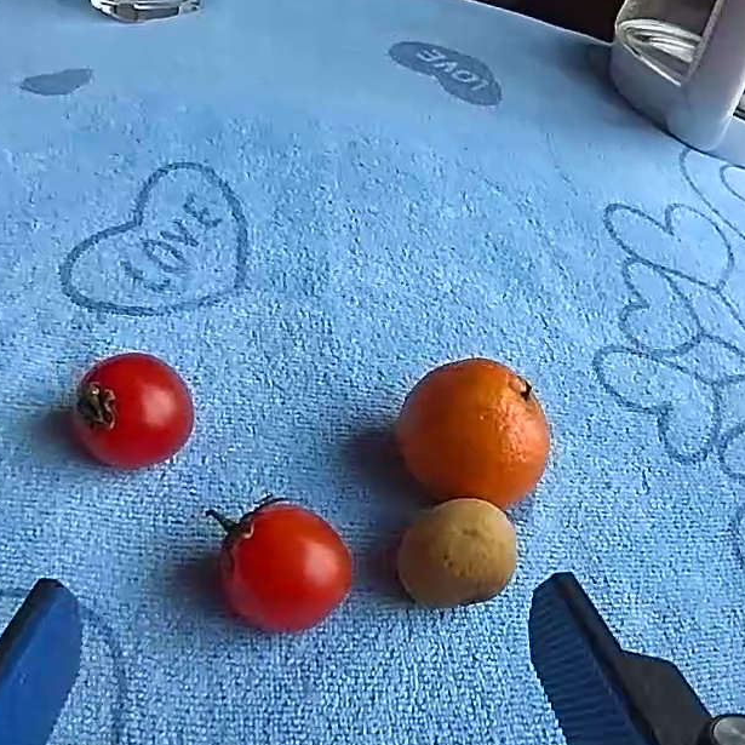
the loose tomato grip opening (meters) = 0.027
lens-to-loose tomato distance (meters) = 0.147
